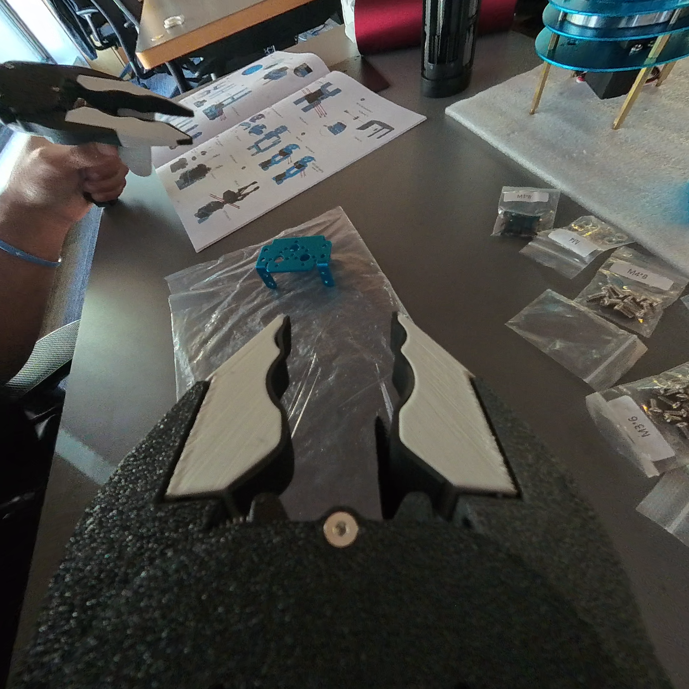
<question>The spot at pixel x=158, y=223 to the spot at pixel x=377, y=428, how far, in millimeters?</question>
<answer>Roughly 338 millimeters in a straight line.</answer>
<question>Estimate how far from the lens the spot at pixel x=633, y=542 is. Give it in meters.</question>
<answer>About 0.123 meters from the camera.</answer>
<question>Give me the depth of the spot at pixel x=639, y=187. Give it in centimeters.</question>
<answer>It's 20.8 centimeters away.</answer>
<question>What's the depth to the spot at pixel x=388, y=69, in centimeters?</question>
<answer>Looks like 39.3 centimeters.</answer>
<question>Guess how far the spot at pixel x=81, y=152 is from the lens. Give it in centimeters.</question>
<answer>Around 29.4 centimeters.</answer>
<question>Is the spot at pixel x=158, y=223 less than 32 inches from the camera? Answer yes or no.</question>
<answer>yes</answer>
